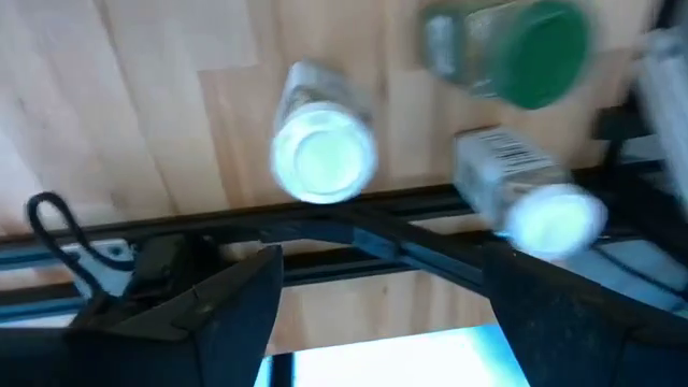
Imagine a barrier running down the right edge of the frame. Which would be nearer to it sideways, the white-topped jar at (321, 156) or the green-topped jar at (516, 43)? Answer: The green-topped jar.
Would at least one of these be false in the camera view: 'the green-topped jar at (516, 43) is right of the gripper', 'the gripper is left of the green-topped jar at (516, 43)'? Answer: No.
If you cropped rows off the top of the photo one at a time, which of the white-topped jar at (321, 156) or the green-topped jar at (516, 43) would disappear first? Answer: The green-topped jar.
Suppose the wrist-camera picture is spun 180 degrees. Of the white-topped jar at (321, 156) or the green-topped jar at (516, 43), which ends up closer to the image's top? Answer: The white-topped jar.
